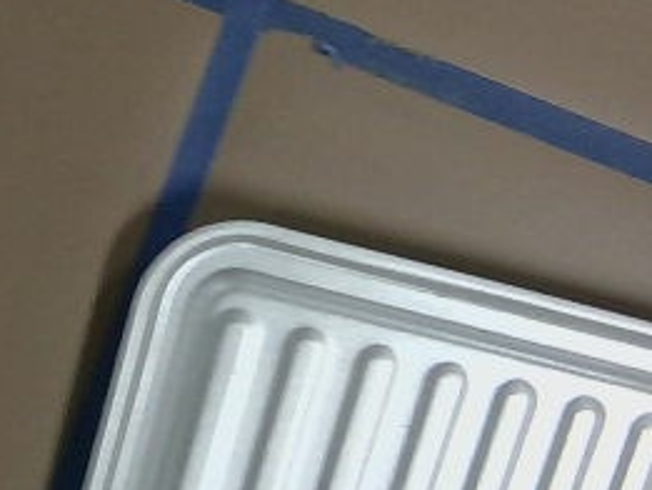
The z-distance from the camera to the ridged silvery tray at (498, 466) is thirteen inches.
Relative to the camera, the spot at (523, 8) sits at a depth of twelve inches.
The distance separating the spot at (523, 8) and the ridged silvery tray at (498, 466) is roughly five inches.
